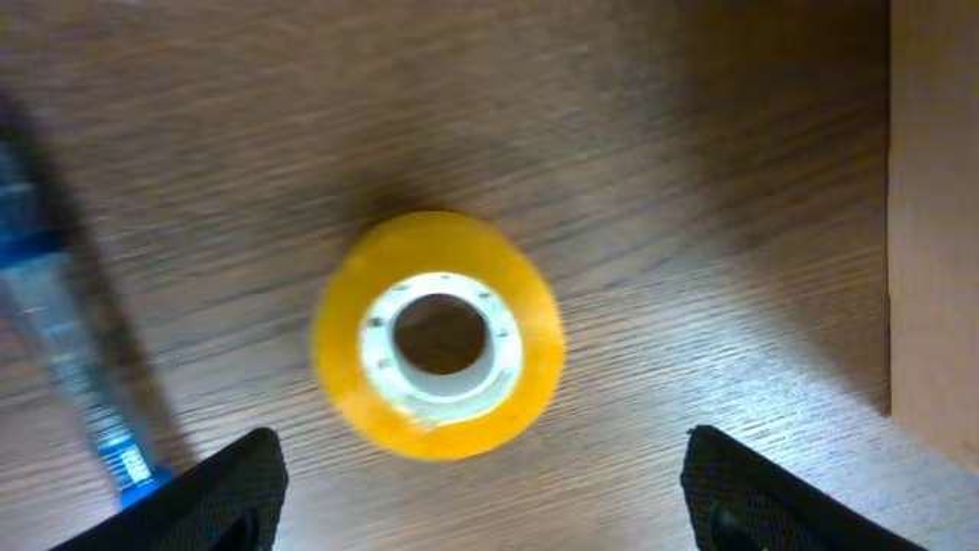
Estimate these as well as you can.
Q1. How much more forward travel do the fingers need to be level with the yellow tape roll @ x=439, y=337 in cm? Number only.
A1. 3.6

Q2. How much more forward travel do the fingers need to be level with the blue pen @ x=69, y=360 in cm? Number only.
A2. 1.6

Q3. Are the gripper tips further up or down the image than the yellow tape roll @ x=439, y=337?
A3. down

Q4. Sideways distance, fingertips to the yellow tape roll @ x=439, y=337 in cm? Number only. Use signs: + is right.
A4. -1.2

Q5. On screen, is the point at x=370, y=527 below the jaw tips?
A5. yes

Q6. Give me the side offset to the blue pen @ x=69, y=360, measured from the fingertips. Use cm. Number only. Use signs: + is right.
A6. -8.9

